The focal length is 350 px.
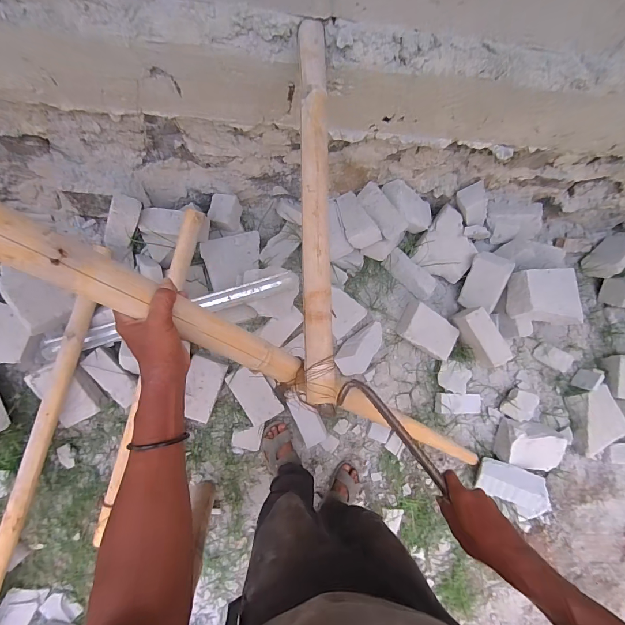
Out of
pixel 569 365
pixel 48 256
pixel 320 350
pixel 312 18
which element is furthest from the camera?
pixel 569 365

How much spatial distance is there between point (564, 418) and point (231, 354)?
57.12 inches

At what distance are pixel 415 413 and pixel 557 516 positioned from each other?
2.209 feet

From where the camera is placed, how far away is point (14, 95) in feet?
2.543

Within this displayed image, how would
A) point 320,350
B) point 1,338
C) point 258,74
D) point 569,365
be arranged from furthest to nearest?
point 569,365, point 1,338, point 258,74, point 320,350

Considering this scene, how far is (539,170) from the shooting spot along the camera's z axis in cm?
110.4

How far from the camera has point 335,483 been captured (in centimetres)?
123.0

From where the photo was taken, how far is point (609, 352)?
141.8cm

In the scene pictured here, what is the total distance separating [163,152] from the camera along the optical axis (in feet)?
3.196

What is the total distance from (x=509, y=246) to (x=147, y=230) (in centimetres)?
122.2

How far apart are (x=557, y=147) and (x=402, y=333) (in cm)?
70.6

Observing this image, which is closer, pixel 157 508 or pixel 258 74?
pixel 157 508

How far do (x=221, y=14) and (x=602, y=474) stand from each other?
1880mm

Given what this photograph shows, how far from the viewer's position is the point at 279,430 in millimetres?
1232

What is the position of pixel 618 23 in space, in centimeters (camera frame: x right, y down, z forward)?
(58.3, -55.1, 65.8)

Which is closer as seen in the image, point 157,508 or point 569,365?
point 157,508

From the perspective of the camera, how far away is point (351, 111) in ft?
2.731

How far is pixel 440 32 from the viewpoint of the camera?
65.7cm

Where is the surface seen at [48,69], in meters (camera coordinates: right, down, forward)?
(-0.540, -0.498, 0.707)

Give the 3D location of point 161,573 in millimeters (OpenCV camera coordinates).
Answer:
(-131, 227, 300)

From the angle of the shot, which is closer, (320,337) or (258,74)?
(320,337)

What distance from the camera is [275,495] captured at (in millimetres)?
855

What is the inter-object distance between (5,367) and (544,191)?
6.181ft
